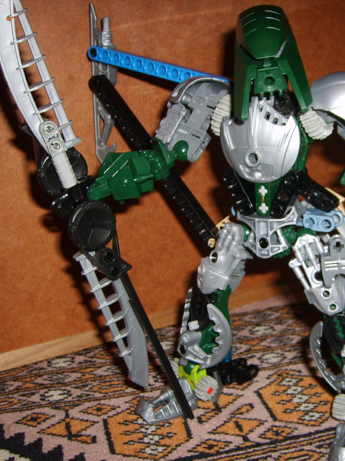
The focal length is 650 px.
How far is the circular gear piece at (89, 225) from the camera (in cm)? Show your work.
Edge pixels: (92, 200), (92, 250)
Actual span ~ 2.4 cm
Apparent span = 250 - 200 = 50 px
Distance from the camera = focal length * actual span / apparent span = 650 * 2.4 / 50 = 31.2 cm
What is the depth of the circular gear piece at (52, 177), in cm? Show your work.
Edge pixels: (41, 186), (82, 155)
Actual span ~ 2.4 cm
Apparent span = sqrt((82 - 41)**2 + (186 - 155)**2) = 51 px
Distance from the camera = focal length * actual span / apparent span = 650 * 2.4 / 51 = 30.6 cm
